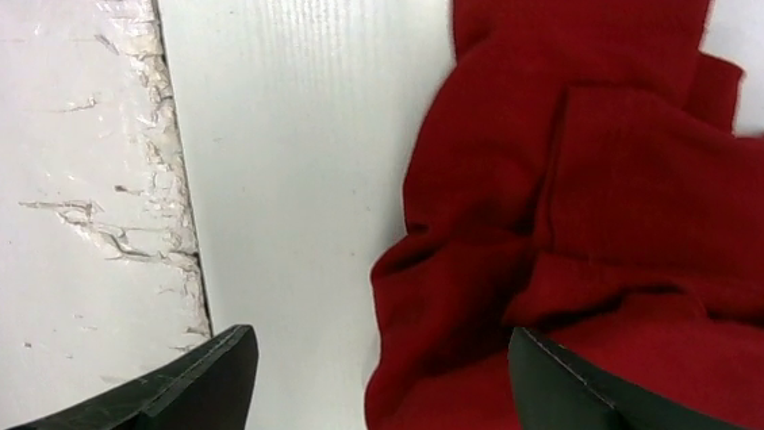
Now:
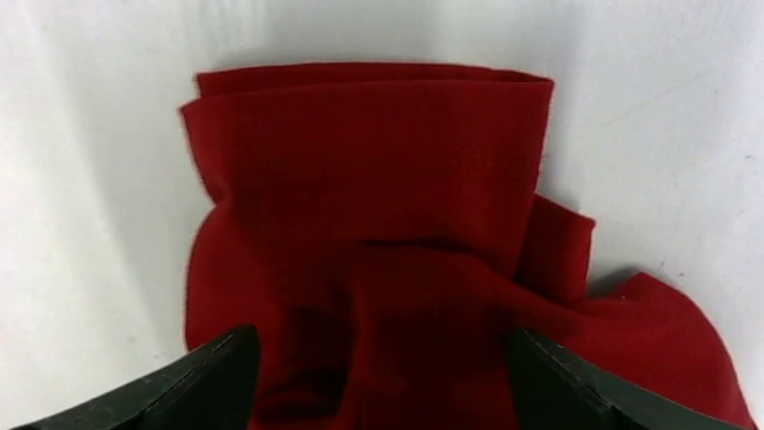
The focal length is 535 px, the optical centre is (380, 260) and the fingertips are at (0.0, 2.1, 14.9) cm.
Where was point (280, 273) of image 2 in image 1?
[515, 102]
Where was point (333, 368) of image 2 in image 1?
[528, 195]
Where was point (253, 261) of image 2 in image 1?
[498, 91]
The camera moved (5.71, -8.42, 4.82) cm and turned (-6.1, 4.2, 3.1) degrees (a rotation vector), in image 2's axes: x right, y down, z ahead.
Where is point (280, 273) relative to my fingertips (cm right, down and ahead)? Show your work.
In image 1: (515, 102)
Lens distortion: small
With the camera's turn undone = (515, 102) rotated by (6.1, -4.2, -3.1) degrees = (468, 35)
Disparity in y = 35 − 273 = -238 px
Pixels from centre = 35 − 260 = -225 px
Depth = (focal length × move down − pixels from centre × move ahead) / disparity = (535 × (-8.42) − (-225) × 4.82) / (-238) = (-4504.7 − (-1084.5)) / (-238) = -3420.2 / (-238) = 14.4 cm
Right of the camera = (x − centre x) × depth / focal length = (280 − 380) × 14.4 / 535 = -2.7 cm
Down from the camera = (y − centre y) × depth / focal length = (273 − 260) × 14.4 / 535 = 0.3 cm
Offset = (right, down, depth) − fingertips = (-2.7, 0.3, 14.4) − (0.0, 2.1, 14.9) = (-2.7, -1.8, -0.5) cm
Between the fingers? maybe
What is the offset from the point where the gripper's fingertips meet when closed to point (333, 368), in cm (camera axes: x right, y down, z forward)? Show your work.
In image 1: (528, 195)
Lens distortion: small
With the camera's turn undone = (528, 195) rotated by (6.1, -4.2, -3.1) degrees = (484, 131)
Disparity in y = 131 − 368 = -237 px
Pixels from centre = 131 − 260 = -129 px
Depth = (focal length × move down − pixels from centre × move ahead) / disparity = (535 × (-8.42) − (-129) × 4.82) / (-237) = (-4504.7 − (-621.78)) / (-237) = -3882.92 / (-237) = 16.4 cm
Right of the camera = (x − centre x) × depth / focal length = (333 − 380) × 16.4 / 535 = -1.4 cm
Down from the camera = (y − centre y) × depth / focal length = (368 − 260) × 16.4 / 535 = 3.3 cm
Offset = (right, down, depth) − fingertips = (-1.4, 3.3, 16.4) − (0.0, 2.1, 14.9) = (-1.4, 1.2, 1.5) cm
Between the fingers? no
